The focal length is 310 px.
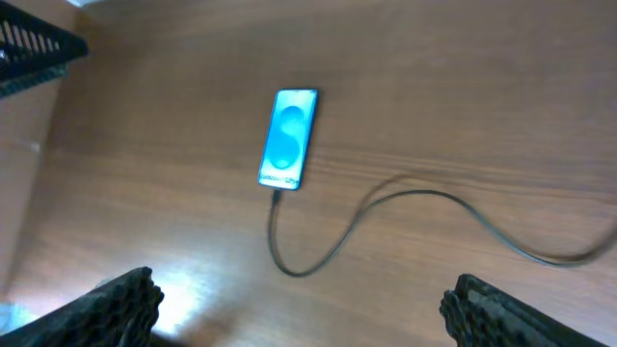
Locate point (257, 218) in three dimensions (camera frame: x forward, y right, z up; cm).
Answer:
(49.4, -7.5, -7.2)

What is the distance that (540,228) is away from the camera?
0.336 meters

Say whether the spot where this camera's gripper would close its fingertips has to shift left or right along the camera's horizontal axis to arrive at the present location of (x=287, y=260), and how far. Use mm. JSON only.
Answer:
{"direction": "left", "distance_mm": 26}

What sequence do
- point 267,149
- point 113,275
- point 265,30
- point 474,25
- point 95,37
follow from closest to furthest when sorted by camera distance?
point 474,25
point 267,149
point 265,30
point 113,275
point 95,37

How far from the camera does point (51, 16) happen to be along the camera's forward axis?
0.840m

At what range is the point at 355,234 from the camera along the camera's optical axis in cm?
42.2

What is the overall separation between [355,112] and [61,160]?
0.761 meters

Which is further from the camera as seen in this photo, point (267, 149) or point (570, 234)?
point (267, 149)

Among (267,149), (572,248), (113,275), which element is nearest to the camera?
(572,248)

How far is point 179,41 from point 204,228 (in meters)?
0.412

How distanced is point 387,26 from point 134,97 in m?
0.559

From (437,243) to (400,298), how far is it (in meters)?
0.081

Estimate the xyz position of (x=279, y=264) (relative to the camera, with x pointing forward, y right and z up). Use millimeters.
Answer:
(460, -39, -135)

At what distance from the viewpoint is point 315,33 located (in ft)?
1.695

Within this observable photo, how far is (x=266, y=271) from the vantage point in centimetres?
46.9

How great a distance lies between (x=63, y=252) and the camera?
701 mm

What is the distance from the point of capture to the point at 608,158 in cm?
32.3

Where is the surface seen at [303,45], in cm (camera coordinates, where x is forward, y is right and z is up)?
(52.3, -0.4, 21.3)

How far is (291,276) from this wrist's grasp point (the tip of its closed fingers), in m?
0.373

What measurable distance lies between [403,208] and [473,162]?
10.1 cm

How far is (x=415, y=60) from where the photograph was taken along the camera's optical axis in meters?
0.434

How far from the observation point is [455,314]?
0.316ft

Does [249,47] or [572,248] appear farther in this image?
[249,47]

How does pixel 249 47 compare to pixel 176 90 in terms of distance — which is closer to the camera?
pixel 249 47

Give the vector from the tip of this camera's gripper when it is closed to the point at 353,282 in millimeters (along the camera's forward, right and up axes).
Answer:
(316, 63, -110)

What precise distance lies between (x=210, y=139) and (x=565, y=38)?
52.9 centimetres

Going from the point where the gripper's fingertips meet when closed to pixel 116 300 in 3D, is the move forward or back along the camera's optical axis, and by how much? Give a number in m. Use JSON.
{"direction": "back", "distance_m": 0.019}
